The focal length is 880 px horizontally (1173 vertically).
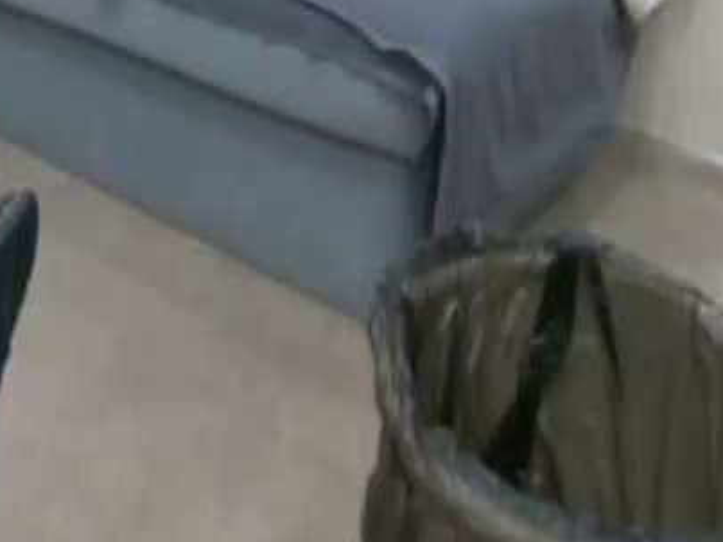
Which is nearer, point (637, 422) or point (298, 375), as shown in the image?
point (637, 422)

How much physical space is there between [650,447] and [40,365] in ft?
1.96

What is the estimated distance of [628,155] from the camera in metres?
1.50

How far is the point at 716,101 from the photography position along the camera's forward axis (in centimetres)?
147.8

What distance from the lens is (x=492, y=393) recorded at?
2.007 ft

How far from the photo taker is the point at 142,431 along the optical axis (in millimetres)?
839

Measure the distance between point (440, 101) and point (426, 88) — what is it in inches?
0.66

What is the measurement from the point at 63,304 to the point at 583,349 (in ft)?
2.02

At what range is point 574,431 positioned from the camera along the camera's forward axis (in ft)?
2.06

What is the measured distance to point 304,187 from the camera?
1003 millimetres

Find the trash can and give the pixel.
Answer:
(587, 521)

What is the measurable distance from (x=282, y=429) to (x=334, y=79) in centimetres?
27.6

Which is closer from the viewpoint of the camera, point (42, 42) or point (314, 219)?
point (314, 219)

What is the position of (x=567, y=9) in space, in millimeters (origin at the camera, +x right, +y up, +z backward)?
(253, 242, -1104)

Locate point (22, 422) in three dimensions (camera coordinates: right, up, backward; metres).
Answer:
(-0.324, -0.109, -0.827)

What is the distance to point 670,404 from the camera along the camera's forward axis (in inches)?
23.13

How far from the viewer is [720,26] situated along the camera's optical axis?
1446 mm

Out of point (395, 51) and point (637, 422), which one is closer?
point (637, 422)
